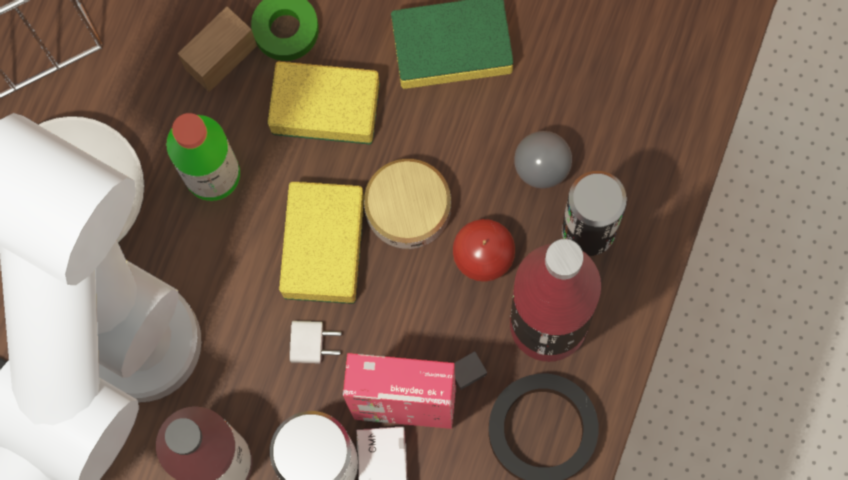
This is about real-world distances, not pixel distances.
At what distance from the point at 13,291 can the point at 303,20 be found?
58.2 centimetres

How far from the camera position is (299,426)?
1.64 metres

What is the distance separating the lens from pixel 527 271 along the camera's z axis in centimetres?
156.6

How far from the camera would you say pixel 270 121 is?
1.78 meters

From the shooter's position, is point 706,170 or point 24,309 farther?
point 706,170

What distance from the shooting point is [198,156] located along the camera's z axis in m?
1.68

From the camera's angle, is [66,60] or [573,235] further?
[66,60]

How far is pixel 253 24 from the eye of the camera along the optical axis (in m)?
1.82

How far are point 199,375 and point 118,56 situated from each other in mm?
341

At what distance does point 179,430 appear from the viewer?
5.025 feet

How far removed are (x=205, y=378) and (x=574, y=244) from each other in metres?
0.46

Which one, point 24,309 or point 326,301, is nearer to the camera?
point 24,309

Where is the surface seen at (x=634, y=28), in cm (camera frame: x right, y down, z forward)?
(21.4, -21.5, 183.2)

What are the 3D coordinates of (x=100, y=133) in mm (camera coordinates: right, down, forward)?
(-321, -106, 1791)

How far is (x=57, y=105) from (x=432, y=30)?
38.8 cm

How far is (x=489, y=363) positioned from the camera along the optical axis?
175.9 cm

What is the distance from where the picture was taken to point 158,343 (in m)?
1.69
